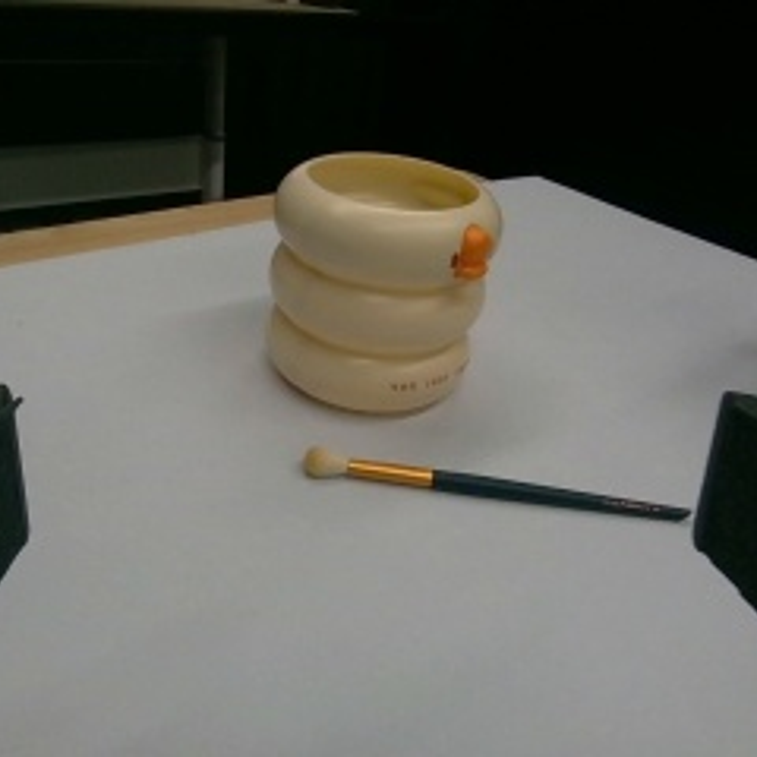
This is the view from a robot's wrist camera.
Considering the gripper fingers open to 200 mm, is the cup too wide to fit between them?
A: No
B: Yes
A

The brush at column 496, row 484 needs to end up where the cup at column 386, row 285 is; how far left/right, up/down and forward/back should it go by the camera's axes?
A: left 46 mm, up 83 mm, back 2 mm
B: left 46 mm, down 83 mm, back 2 mm
C: right 46 mm, up 83 mm, back 2 mm
D: right 46 mm, down 83 mm, back 2 mm
A

